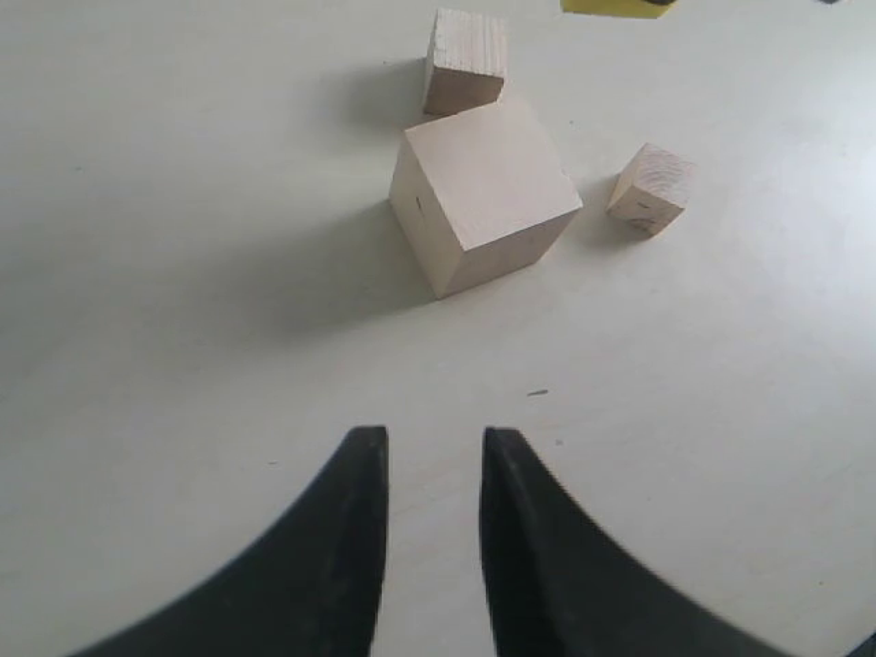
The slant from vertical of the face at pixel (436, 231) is 1 deg.
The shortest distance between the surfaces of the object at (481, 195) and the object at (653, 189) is 6.6 cm.
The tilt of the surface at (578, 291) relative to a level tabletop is 0 deg.
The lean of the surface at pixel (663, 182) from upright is 89 deg.
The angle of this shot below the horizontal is 69 deg.
